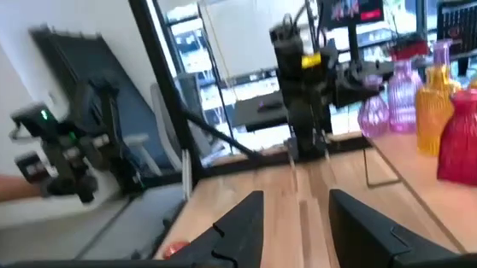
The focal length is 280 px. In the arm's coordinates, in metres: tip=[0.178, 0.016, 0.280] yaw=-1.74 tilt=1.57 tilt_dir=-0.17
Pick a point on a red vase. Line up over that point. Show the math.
Red vase: pixel (466, 166)
Where the gripper would land: below the image
Error right in the image ≈ 0.205 m
Error up in the image ≈ 0.211 m
Image right, in the arm's axes = (cos(yaw), sin(yaw)) = (cos(-1.74), sin(-1.74)) = (-0.168, -0.986)
Image up, in the arm's axes = (-sin(yaw), cos(yaw)) = (0.986, -0.168)
Move = error right * image right + error up * image up = 0.205 * (-0.168, -0.986) + 0.211 * (0.986, -0.168) = (0.174, -0.238) m
New position = tip + move = (0.178, 0.016) + (0.174, -0.238) = (0.352, -0.222) m
Length of the move = sqrt(0.174^2 + (-0.238)^2) = 0.295 m
Lined up to begin with (within 0.02 m)? 0.295 >= 0.02, so no
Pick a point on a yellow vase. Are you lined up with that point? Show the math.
Yellow vase: pixel (433, 105)
Where the gripper would land: below the image
Error right in the image ≈ 0.217 m
Error up in the image ≈ 0.303 m
Image right, in the arm's axes = (cos(yaw), sin(yaw)) = (cos(-1.74), sin(-1.74)) = (-0.168, -0.986)
Image up, in the arm's axes = (-sin(yaw), cos(yaw)) = (0.986, -0.168)
Move = error right * image right + error up * image up = 0.217 * (-0.168, -0.986) + 0.303 * (0.986, -0.168) = (0.262, -0.265) m
New position = tip + move = (0.178, 0.016) + (0.262, -0.265) = (0.440, -0.249) m
Length of the move = sqrt(0.262^2 + (-0.265)^2) = 0.373 m
Lined up (within 0.02 m)? 0.373 >= 0.02, so no
